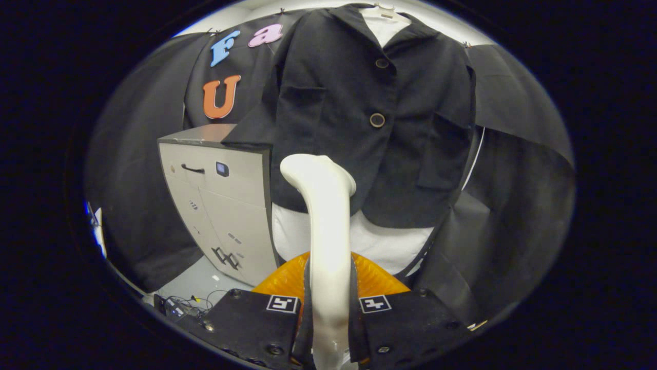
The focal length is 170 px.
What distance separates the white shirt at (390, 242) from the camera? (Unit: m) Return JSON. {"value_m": 0.330}
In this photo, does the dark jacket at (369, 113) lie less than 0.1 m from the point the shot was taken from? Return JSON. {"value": false}
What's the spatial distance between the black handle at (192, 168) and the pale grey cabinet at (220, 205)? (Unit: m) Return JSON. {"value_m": 0.152}
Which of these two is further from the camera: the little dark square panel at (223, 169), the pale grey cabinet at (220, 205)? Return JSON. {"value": "pale grey cabinet"}
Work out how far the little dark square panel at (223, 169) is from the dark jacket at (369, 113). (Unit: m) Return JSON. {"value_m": 0.344}
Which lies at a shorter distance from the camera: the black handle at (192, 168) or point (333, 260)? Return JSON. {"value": "point (333, 260)"}
